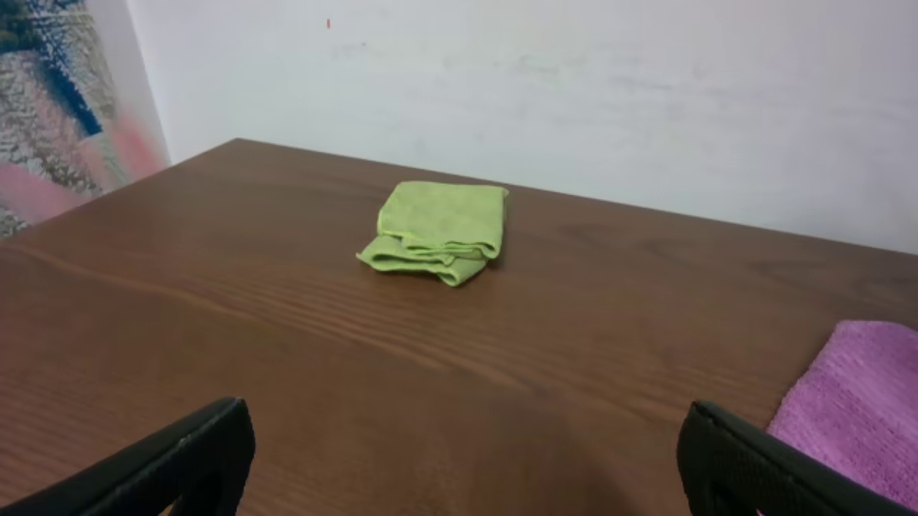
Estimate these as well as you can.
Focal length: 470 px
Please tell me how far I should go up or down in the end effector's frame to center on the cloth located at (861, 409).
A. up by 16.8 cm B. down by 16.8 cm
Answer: B
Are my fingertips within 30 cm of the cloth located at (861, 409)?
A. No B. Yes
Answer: A
